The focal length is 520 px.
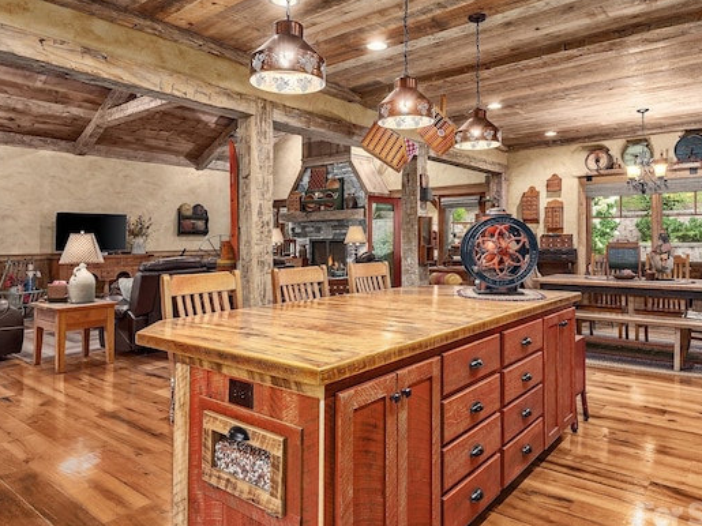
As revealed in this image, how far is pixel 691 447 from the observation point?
2962 mm

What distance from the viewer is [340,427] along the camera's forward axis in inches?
52.2

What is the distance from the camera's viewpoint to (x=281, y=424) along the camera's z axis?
137 cm

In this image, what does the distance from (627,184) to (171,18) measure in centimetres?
686

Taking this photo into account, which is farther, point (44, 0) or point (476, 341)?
point (44, 0)

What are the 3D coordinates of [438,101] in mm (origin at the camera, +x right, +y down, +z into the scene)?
(965, -1791, 5754)

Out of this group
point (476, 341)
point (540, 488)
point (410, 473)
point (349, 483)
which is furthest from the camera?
point (540, 488)

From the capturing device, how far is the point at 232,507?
150 cm

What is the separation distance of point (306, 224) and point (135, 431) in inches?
323

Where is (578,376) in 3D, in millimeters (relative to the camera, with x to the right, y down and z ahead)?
(1362, 681, 3152)

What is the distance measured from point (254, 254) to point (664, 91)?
4.65m

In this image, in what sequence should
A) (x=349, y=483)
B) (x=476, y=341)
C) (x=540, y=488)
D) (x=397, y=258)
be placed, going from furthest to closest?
(x=397, y=258), (x=540, y=488), (x=476, y=341), (x=349, y=483)

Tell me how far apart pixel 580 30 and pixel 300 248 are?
794cm

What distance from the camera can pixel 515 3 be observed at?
3.45 m

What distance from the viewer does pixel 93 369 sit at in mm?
4627

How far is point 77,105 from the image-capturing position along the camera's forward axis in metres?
7.85

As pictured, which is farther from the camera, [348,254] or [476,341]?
[348,254]

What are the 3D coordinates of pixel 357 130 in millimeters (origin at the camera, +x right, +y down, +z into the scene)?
(73, -1455, 5668)

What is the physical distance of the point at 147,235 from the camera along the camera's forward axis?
10312 millimetres

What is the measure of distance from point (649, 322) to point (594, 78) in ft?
7.86

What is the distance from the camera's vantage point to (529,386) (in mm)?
2444

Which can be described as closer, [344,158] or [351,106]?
[351,106]

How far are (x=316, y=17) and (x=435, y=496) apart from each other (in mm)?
3195
